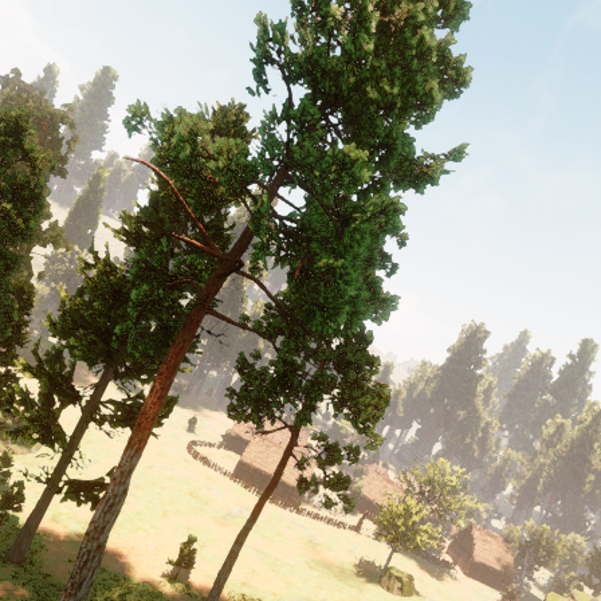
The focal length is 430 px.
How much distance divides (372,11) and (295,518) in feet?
195

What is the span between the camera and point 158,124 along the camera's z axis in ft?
73.5

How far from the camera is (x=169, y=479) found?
173 ft

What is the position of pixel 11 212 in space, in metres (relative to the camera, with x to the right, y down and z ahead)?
(-15.43, -4.48, 23.53)

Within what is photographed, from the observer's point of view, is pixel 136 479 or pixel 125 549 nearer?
pixel 125 549

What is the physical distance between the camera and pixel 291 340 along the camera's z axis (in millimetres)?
25365

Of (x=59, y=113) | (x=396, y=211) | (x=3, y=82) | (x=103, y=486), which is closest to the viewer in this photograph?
(x=396, y=211)

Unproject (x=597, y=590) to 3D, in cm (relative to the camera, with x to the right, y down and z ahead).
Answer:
(5145, 5054, 6900)

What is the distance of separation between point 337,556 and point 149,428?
1714 inches

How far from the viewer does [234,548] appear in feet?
88.4

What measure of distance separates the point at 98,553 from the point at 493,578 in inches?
3054

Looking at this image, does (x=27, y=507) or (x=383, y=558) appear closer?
(x=27, y=507)

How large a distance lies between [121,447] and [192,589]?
1259 inches

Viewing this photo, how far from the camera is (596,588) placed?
225 feet

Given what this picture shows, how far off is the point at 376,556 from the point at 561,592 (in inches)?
1483

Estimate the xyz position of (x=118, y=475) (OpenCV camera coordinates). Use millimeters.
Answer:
(-8092, 7853, 18206)

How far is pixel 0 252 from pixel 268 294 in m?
15.4

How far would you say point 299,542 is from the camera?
168ft

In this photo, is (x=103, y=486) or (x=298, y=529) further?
(x=298, y=529)

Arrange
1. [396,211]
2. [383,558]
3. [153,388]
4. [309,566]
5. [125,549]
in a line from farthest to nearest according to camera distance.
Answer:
[383,558] > [309,566] > [125,549] > [153,388] > [396,211]

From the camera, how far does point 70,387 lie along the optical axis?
2840 cm

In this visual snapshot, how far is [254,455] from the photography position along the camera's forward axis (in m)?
72.4

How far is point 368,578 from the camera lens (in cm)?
4629
